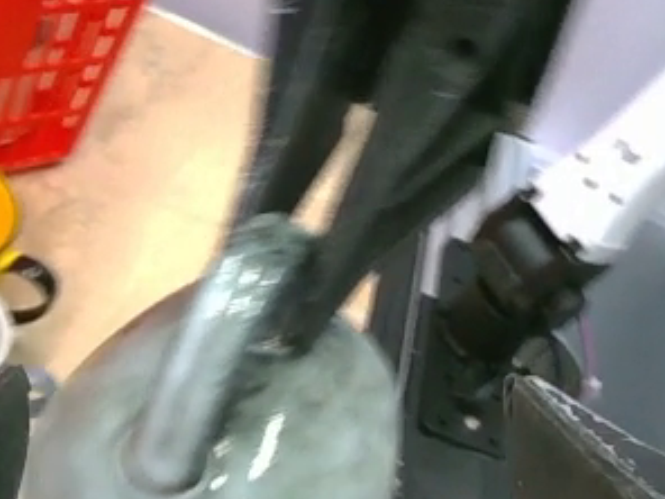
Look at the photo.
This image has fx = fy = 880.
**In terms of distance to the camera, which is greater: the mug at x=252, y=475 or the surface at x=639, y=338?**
surface at x=639, y=338

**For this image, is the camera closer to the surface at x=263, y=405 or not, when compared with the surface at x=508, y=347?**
Yes.

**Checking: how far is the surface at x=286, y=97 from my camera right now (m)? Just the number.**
0.205

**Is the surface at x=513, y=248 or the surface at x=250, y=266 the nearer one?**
surface at x=250, y=266

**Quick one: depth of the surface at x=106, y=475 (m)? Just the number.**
0.192

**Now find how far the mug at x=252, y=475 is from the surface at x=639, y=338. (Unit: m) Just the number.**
0.652

